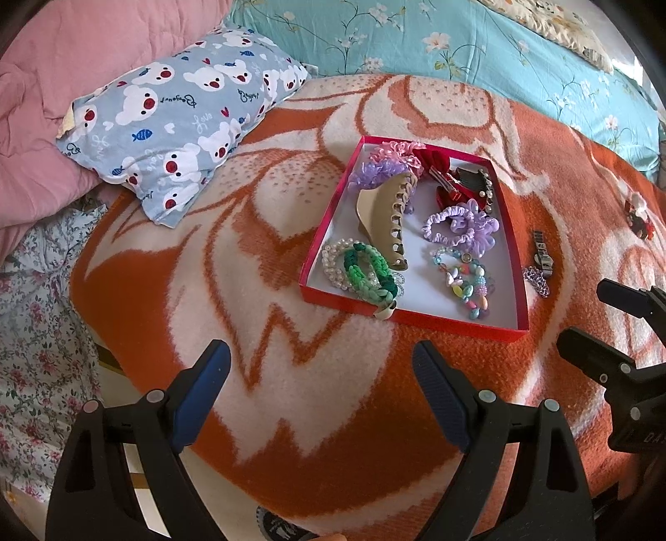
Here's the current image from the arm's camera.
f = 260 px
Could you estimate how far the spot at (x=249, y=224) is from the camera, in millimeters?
~305 millimeters
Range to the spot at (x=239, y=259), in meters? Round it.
~0.27 meters
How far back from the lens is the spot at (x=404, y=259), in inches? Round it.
~9 inches
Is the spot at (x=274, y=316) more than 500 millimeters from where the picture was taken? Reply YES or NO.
NO
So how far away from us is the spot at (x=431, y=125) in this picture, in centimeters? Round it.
~41 centimeters
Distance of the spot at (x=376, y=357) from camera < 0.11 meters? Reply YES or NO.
NO
